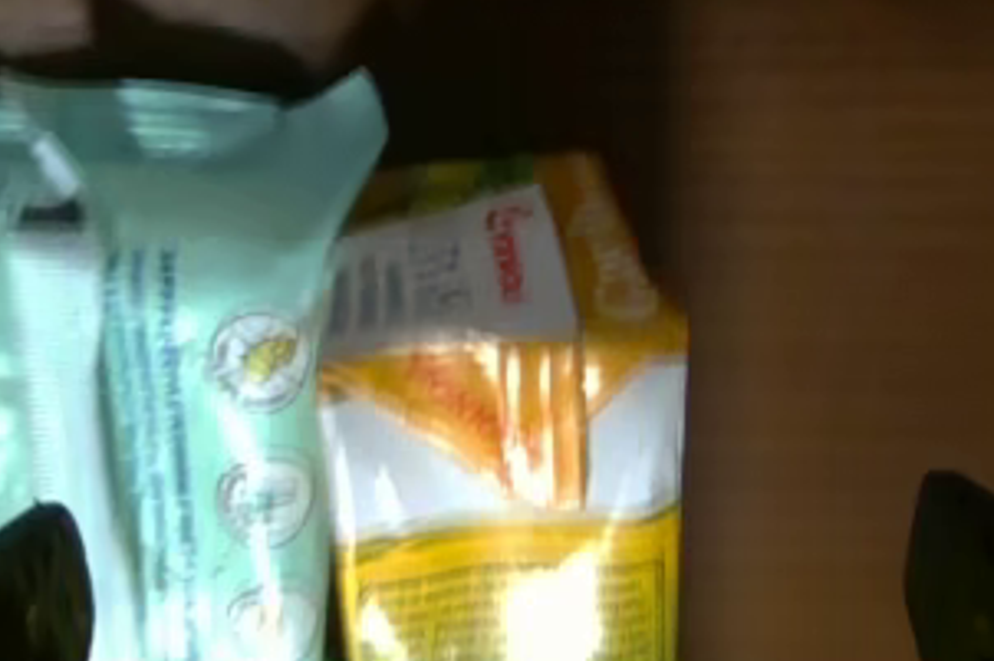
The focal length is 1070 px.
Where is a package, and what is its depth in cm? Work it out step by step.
Location: (505, 333)
Opposite edges: (330, 471), (679, 471)
Apparent span = 679 − 330 = 349 px
Physical span ≈ 3.6 cm
Depth = focal length × physical span ÷ apparent span = 1070 × 3.6 ÷ 349 = 11.0 cm
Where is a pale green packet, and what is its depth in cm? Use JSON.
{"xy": [222, 179], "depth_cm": 13.2}
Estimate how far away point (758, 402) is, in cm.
17.0
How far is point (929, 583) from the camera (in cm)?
9.1
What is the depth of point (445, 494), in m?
0.110
